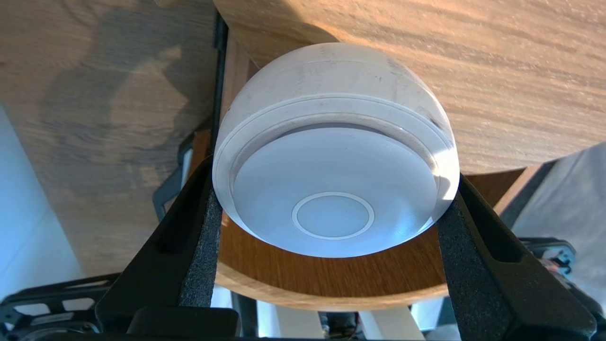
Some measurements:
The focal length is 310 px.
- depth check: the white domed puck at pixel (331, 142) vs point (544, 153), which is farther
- Point (544, 153).
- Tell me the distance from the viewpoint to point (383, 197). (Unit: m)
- 0.095 m.
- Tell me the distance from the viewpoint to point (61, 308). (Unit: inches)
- 14.9 in.
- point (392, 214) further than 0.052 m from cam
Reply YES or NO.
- YES.
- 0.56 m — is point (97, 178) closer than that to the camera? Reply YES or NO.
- NO.
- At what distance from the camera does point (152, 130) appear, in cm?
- 77.8 cm.
